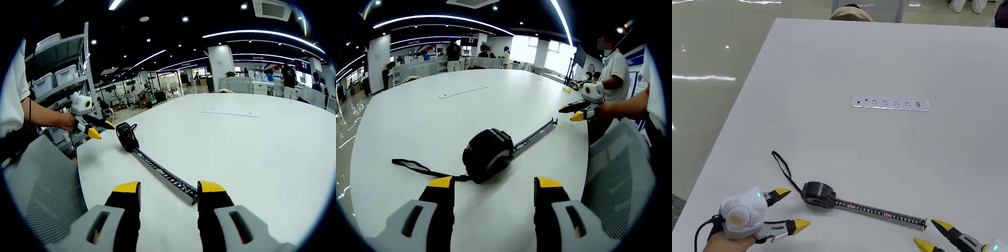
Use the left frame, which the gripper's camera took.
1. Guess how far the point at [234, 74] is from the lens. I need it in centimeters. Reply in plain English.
The depth of the point at [234, 74] is 263.1 cm.
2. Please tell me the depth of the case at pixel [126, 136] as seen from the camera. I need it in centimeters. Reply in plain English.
The case at pixel [126, 136] sits 31.4 cm from the camera.
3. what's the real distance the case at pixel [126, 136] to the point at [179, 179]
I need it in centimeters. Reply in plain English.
From the case at pixel [126, 136] to the point at [179, 179] it is 20.6 cm.
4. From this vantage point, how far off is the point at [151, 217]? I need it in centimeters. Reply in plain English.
The distance from the camera to the point at [151, 217] is 13.1 cm.
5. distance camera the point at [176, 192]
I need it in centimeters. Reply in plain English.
The depth of the point at [176, 192] is 17.2 cm.
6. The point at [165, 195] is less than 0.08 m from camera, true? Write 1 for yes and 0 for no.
0
